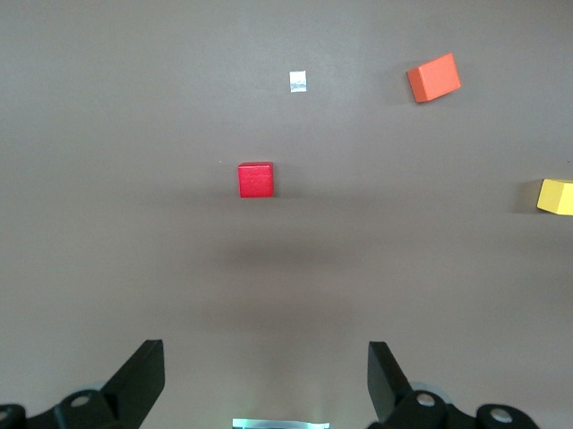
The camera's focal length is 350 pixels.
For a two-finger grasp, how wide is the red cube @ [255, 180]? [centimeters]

5.2 centimeters, roughly.

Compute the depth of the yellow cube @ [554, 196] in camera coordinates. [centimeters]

Roughly 54.4 centimeters from the viewpoint.

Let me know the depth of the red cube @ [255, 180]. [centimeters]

Depth: 51.8 centimeters.

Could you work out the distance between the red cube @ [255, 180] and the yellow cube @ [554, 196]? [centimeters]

Around 47.1 centimeters, point to point.

